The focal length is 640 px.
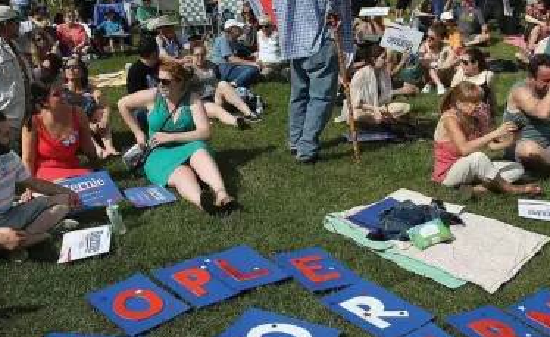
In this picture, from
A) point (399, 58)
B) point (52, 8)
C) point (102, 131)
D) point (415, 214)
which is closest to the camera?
point (415, 214)

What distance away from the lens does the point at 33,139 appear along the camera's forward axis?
639cm

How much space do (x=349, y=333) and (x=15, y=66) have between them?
4604 millimetres

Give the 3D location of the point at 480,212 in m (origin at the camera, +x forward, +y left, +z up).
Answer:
(6.08, -1.97, -0.42)

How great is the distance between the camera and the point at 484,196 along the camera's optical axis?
20.9ft

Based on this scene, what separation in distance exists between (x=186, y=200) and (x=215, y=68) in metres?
4.59

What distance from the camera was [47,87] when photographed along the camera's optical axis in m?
6.55

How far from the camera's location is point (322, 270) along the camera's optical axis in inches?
197

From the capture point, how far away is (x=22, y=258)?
5.20 m

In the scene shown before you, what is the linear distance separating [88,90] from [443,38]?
6307 mm

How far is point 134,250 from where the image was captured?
5.43 m

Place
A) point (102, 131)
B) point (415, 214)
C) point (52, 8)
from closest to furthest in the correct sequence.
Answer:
point (415, 214) < point (102, 131) < point (52, 8)

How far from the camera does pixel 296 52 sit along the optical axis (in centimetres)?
688

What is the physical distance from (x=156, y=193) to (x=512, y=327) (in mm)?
3671

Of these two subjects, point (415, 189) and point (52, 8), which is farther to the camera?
point (52, 8)

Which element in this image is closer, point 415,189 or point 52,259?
point 52,259

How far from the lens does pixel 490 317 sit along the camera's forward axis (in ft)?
14.3

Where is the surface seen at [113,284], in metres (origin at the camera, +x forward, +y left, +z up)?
(4.89, 1.21, -0.88)

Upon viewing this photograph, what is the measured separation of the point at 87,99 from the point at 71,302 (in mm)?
4215

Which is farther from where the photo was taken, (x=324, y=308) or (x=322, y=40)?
(x=322, y=40)

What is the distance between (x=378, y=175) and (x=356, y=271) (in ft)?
7.02

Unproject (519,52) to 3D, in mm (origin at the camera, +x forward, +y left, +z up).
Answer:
(12703, -4892, 2320)

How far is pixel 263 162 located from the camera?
7.46 meters
